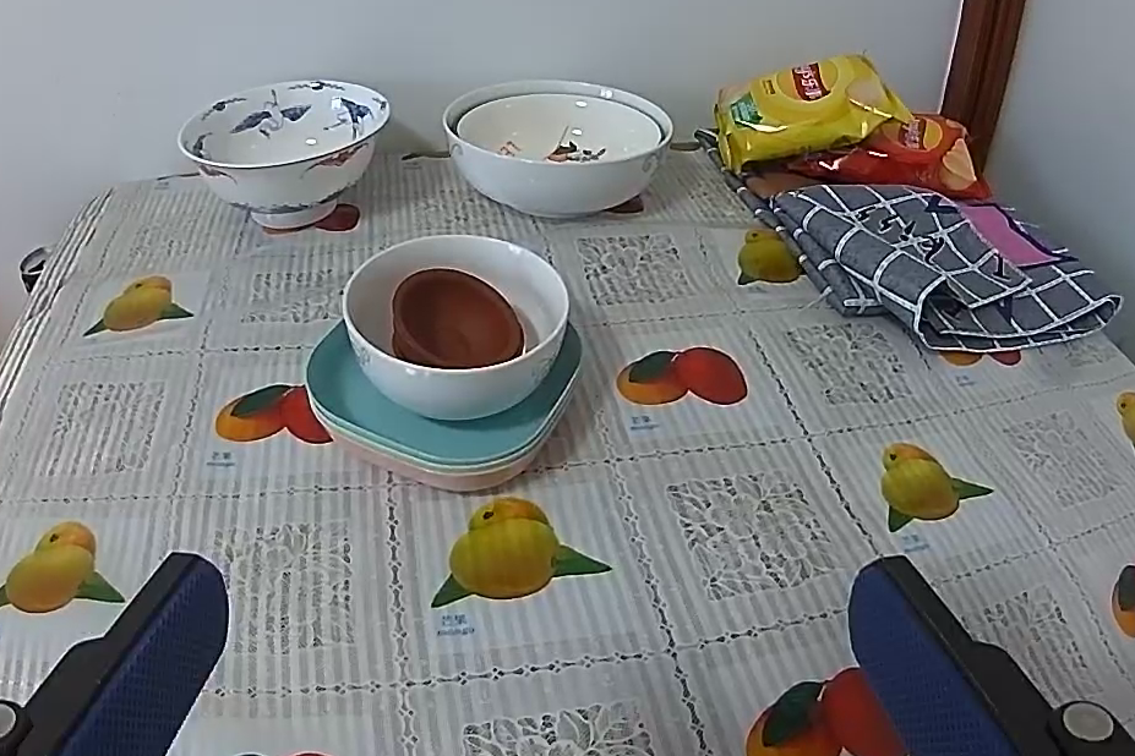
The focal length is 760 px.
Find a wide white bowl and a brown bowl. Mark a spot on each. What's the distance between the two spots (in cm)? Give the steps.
Wide white bowl: at (527, 168), depth: about 55.4 cm
Brown bowl: at (452, 322), depth: about 41.7 cm
Gap across the image: about 12.7 cm
Depth gap = 55.4 - 41.7 = 13.7 cm
Straight-line distance = sqrt(gap across the image^2 + depth gap^2) = sqrt(12.7^2 + 13.7^2) = 18.7 cm
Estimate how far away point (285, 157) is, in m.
0.652
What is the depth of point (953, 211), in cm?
57.8
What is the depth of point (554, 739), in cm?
28.7
